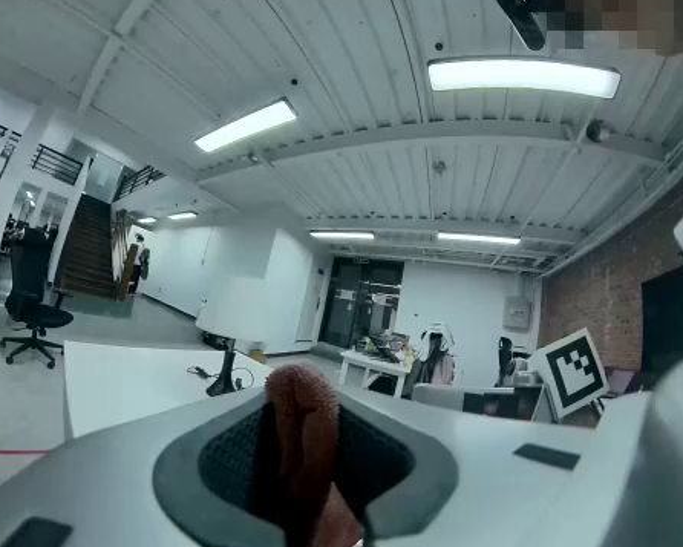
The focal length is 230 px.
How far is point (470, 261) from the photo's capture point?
4.765 meters

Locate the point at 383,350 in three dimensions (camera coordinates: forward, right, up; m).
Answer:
(2.115, 0.404, -0.708)

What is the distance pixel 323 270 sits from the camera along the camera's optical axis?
5744 millimetres

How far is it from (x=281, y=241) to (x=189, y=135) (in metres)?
2.303

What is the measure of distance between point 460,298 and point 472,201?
2.523m

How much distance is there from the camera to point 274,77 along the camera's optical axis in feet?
5.251

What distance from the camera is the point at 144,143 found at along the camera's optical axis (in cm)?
229.4

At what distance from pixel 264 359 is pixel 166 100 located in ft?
12.950

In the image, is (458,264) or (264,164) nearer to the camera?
(264,164)

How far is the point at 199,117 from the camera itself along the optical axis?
2036mm

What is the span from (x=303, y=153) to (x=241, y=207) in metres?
2.573

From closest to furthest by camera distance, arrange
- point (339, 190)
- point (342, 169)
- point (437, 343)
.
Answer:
point (437, 343) → point (342, 169) → point (339, 190)

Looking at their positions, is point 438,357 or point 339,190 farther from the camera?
point 339,190

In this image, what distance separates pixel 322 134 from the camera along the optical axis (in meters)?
2.295

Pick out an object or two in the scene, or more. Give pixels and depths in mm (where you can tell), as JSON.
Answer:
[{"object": "cloth", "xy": [305, 460]}, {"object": "lamp", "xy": [238, 307], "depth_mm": 559}]

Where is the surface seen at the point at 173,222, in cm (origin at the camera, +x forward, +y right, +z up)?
(516.0, -449.1, 142.3)

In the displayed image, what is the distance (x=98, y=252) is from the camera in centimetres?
367.9

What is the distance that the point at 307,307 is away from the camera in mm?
5166
